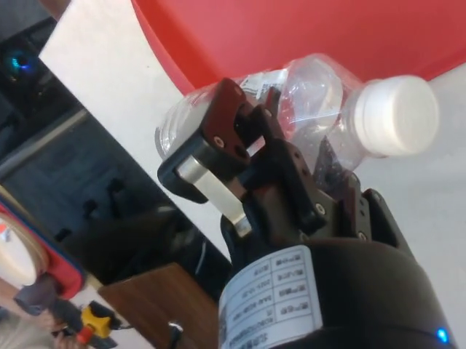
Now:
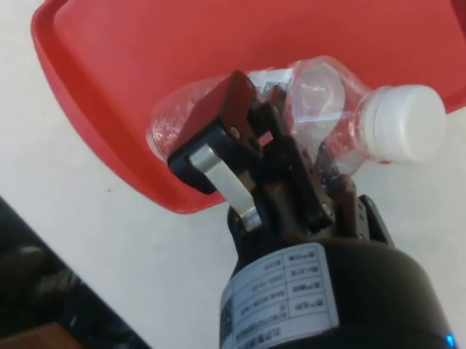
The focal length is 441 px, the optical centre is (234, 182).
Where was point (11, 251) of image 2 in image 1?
[150, 210]
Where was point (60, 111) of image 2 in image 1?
[159, 65]
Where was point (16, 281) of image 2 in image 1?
[154, 235]
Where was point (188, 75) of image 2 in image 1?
[263, 17]
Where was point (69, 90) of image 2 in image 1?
[161, 43]
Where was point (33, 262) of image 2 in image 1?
[167, 219]
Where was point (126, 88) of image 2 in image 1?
[209, 36]
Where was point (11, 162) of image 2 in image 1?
[126, 115]
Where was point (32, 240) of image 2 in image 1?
[166, 200]
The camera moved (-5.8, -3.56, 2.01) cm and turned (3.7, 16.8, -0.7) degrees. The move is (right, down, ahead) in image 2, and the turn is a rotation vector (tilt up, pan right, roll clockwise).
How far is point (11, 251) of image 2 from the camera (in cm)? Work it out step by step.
Match in image 1: (150, 210)
Lens distortion: small
Corrected for the turn = (150, 210) rotated by (-3.7, -16.8, 0.7) degrees = (2, 242)
Shift in x = 2 - 11 = -9 px, too small to triangulate
Estimated depth ~ 184.0 cm
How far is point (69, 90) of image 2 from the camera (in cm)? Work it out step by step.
Match in image 1: (161, 43)
Lens distortion: small
Corrected for the turn = (161, 43) rotated by (-3.7, -16.8, 0.7) degrees = (22, 60)
Shift in x = 22 - 69 = -47 px
Pixels from centre = 22 - 234 = -212 px
Depth = (focal length * move right - pixels from centre * move ahead) / shift = (441 * (-5.8) - (-212) * 2.01) / (-47) = (-2557.8 - (-426.12)) / (-47) = -2131.68 / (-47) = 45.4 cm
